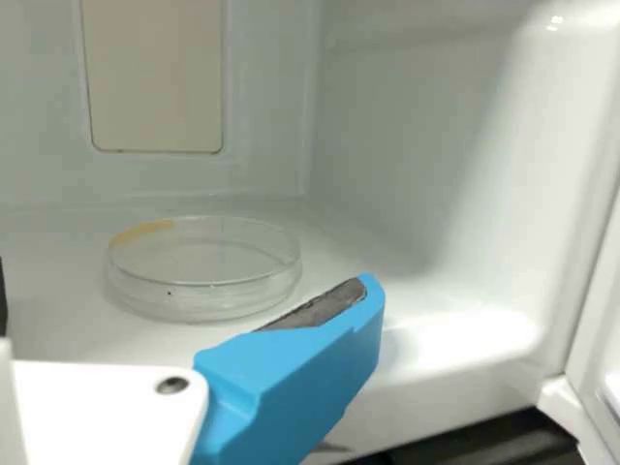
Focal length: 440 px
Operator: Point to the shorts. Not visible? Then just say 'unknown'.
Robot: unknown
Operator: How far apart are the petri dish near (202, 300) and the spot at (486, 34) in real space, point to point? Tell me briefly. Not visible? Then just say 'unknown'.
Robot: My estimate is 18.2 centimetres.
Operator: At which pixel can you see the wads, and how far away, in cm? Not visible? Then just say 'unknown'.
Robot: unknown
